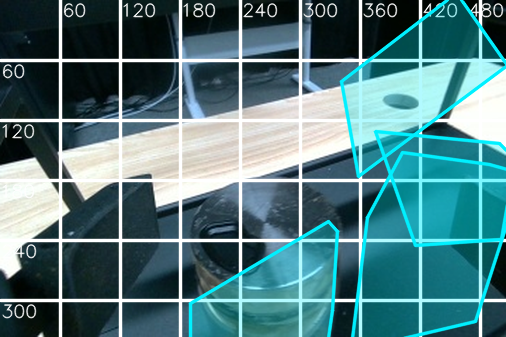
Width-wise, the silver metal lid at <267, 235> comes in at 4.4 cm.
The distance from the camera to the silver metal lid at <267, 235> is 9.3 cm.
